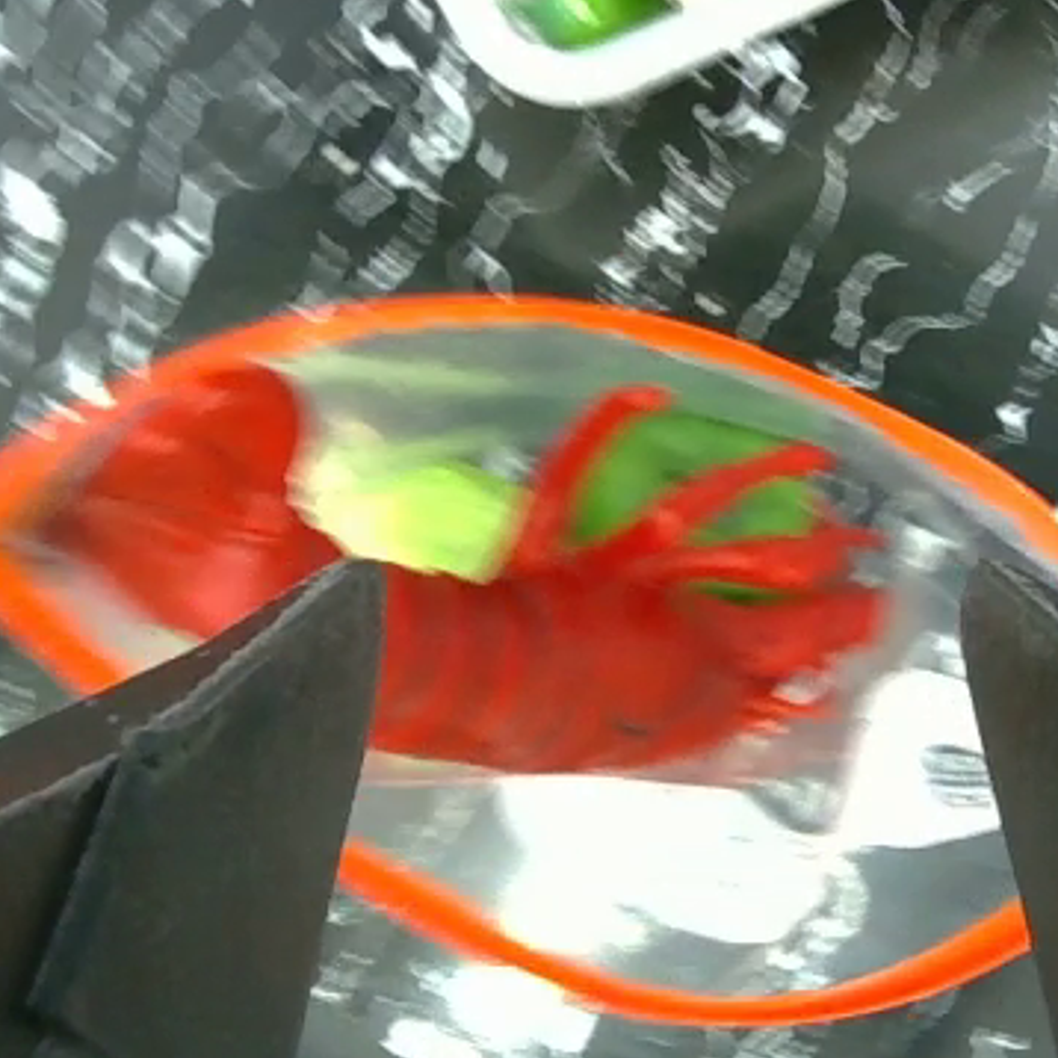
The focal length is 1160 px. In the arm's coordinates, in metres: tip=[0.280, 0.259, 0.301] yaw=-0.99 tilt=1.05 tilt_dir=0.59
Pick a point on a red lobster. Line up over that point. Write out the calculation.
Red lobster: pixel (202, 527)
Spot straight below the gripper: (680, 610)
Error right in the picture: about -0.077 m
Error up in the picture: about 0.011 m
Picture right, in the arm's axes = (cos(yaw), sin(yaw)) = (cos(-0.99), sin(-0.99)) = (0.549, -0.836)
Picture up, in the arm's axes = (-sin(yaw), cos(yaw)) = (0.836, 0.549)
Move = error right * picture right + error up * picture up = -0.077 * (0.549, -0.836) + 0.011 * (0.836, 0.549) = (-0.033, 0.070) m
Target = tip + move = (0.280, 0.259) + (-0.033, 0.070) = (0.247, 0.329) m
Distance to move = sqrt((-0.033)^2 + 0.070^2) = 0.077 m
Lined up already (within 0.02 m)? 0.077 >= 0.02, so no
